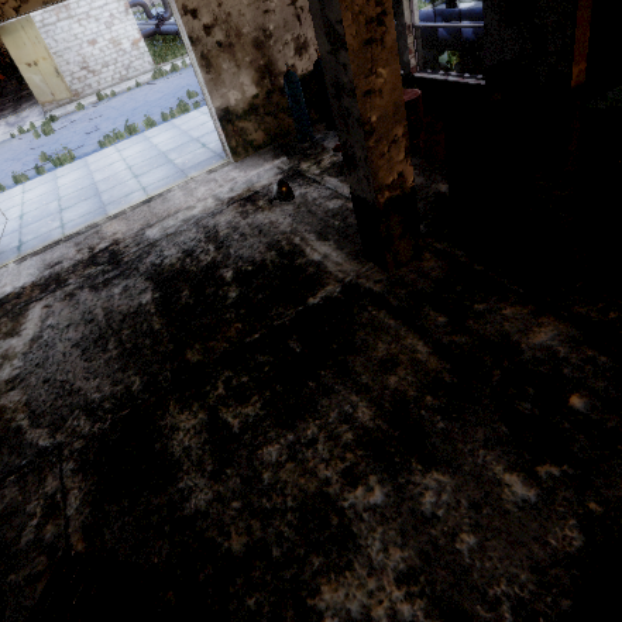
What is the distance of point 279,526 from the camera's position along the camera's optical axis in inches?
150

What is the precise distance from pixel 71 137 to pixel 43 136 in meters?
2.26

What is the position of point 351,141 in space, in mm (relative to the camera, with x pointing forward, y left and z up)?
(4750, -434, 1846)

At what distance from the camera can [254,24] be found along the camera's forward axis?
27.9 ft

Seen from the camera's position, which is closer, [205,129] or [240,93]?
[240,93]

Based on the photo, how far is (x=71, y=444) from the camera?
493 centimetres

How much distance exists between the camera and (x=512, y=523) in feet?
11.4

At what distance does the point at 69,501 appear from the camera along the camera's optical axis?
4.43 m

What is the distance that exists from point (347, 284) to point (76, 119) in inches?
731

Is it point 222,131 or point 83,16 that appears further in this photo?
point 83,16

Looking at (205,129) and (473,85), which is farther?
(205,129)

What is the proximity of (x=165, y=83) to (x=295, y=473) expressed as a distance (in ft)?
67.6

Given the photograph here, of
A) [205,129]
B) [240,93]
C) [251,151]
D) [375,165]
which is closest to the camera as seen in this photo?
[375,165]

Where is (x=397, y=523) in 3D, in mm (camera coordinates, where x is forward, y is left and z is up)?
(3638, -626, -1566)

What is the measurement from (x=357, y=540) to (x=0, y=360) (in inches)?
223

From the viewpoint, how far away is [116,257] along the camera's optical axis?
25.8ft

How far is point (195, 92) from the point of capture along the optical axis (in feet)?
51.9

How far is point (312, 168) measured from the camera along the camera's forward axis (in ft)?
28.1

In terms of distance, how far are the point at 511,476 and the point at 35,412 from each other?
5138mm

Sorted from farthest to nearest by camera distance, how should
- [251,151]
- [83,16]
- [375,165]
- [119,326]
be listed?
1. [83,16]
2. [251,151]
3. [119,326]
4. [375,165]

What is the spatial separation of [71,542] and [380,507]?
2731 mm

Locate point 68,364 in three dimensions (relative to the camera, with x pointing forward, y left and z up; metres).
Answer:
(5.95, 3.25, -0.70)

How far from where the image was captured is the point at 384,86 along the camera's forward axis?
4.31 metres
